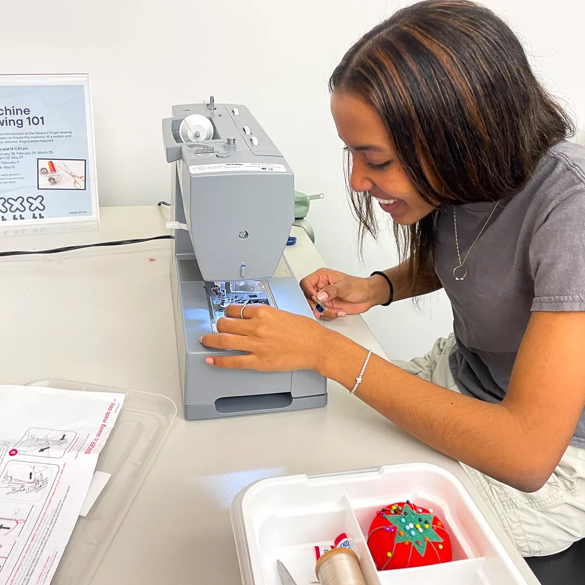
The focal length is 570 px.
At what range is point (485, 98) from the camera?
2.52ft

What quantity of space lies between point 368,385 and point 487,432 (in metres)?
0.18

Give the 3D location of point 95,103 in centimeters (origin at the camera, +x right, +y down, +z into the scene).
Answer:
(-50, -48, 144)

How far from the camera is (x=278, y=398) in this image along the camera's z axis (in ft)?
2.91

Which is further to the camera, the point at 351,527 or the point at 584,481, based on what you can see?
the point at 584,481

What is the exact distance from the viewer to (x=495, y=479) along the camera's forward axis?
2.56 ft

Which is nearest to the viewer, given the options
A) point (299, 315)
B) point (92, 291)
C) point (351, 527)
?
point (351, 527)

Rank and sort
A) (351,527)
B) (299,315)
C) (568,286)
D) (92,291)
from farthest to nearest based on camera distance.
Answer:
(92,291) > (299,315) > (568,286) > (351,527)

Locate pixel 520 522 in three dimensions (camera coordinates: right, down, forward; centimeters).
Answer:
(36, 36, 90)

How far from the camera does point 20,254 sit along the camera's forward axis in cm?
127

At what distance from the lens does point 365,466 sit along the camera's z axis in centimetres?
76

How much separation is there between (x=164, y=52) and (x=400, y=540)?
1.26 m

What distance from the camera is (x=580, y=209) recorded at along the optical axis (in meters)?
0.78

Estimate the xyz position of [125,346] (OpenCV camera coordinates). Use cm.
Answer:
(-30, 10, 101)

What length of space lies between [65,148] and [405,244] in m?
0.84

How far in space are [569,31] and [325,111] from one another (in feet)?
2.42

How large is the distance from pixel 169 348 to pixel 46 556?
434 millimetres

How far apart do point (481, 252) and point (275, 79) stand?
0.83 m

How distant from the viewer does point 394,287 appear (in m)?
1.26

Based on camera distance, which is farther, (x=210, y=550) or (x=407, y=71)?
(x=407, y=71)

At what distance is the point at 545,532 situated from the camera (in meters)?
0.89

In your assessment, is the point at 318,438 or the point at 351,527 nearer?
the point at 351,527

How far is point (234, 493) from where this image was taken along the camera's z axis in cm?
72
